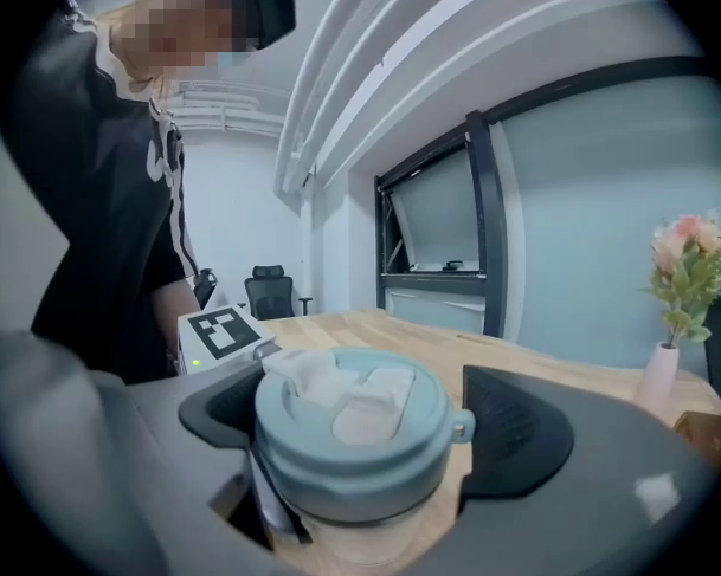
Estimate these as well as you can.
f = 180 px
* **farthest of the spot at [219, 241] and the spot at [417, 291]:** spot at [219, 241]
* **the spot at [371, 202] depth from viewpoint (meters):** 1.40
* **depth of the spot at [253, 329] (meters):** 0.17
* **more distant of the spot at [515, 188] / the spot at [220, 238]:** spot at [220, 238]
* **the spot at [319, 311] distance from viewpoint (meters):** 2.03
